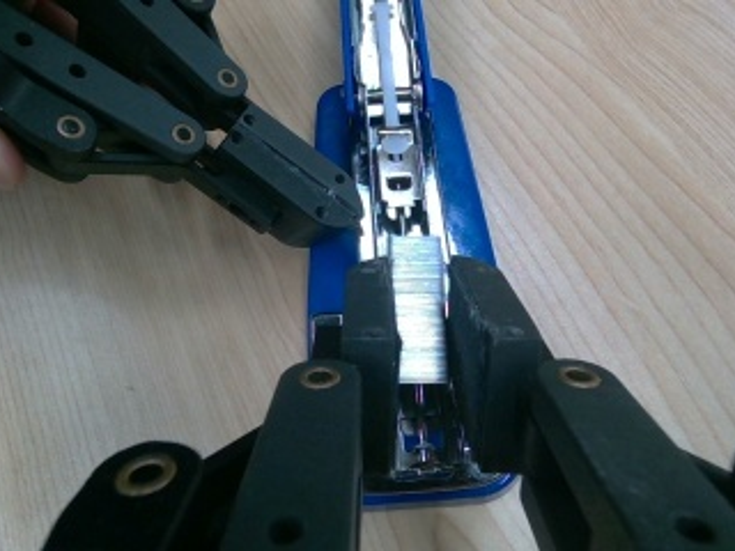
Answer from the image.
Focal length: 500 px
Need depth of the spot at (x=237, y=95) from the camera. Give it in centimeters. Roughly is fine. 12 centimeters
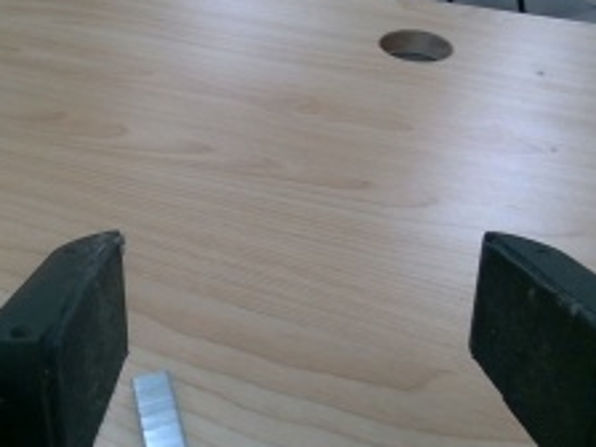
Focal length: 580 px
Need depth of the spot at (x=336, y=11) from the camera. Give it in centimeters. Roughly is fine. 44 centimeters
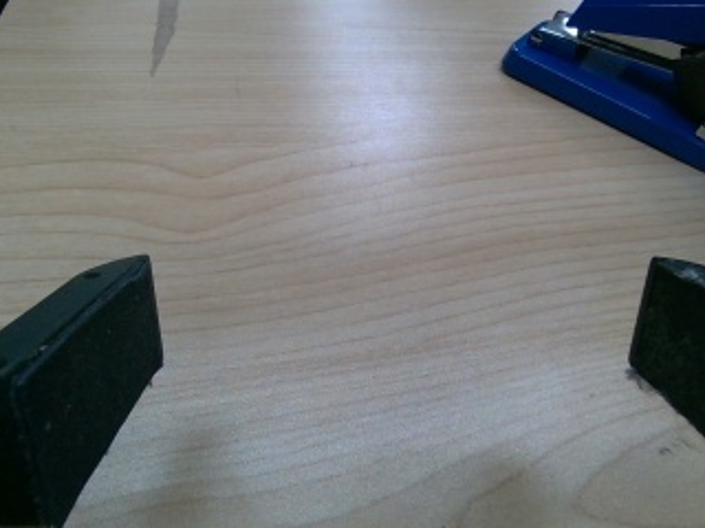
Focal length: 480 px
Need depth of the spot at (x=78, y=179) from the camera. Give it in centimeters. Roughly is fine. 16 centimeters
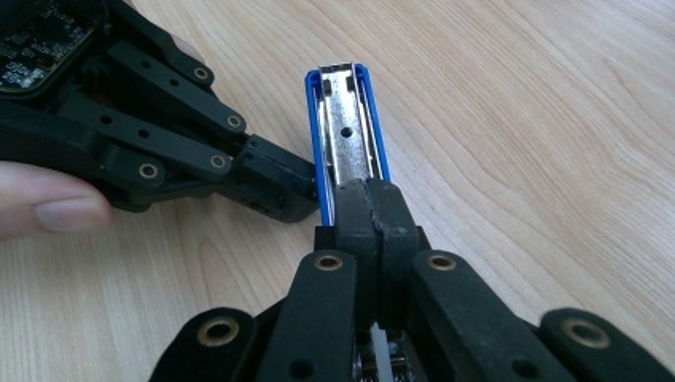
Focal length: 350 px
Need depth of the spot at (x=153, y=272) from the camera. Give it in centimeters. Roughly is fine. 15 centimeters
